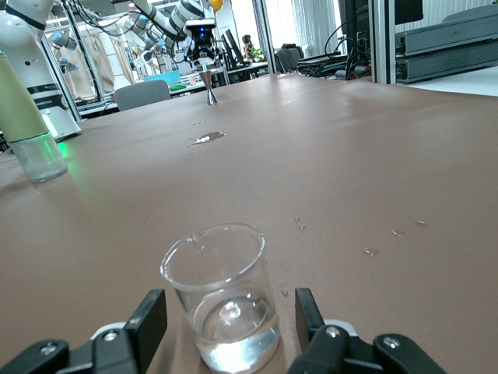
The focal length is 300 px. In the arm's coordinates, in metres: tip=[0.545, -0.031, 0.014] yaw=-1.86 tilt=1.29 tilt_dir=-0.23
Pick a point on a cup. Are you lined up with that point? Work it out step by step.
Cup: at (215, 269)
Going straight down, the gripper lands at: (231, 297)
Error right in the picture ≈ -0.005 m
Error up in the picture ≈ 0.002 m
Picture right, in the arm's axes = (cos(yaw), sin(yaw)) = (cos(-1.86), sin(-1.86)) = (-0.285, -0.958)
Picture up, in the arm's axes = (-sin(yaw), cos(yaw)) = (0.958, -0.285)
Move = error right × picture right + error up × picture up = -0.005 × (-0.285, -0.958) + 0.002 × (0.958, -0.285) = (0.003, 0.004) m
New position = tip + move = (0.545, -0.031) + (0.003, 0.004) = (0.548, -0.027) m
Length of the move = √(0.003² + 0.004²) = 0.005 m
Lined up (within 0.02 m)? 0.005 < 0.02, so yes
